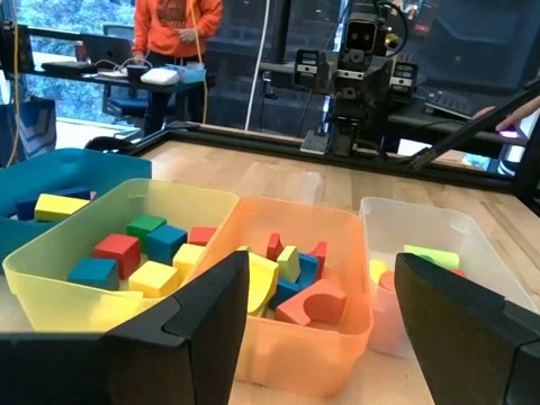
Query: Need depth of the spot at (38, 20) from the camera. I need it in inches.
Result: approx. 123.8 inches
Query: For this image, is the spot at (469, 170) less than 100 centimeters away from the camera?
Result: yes
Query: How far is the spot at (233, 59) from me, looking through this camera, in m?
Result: approx. 3.162 meters
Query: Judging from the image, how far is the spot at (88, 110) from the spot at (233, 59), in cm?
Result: approx. 140.5 centimeters
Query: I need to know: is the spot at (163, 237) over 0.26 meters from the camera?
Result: yes
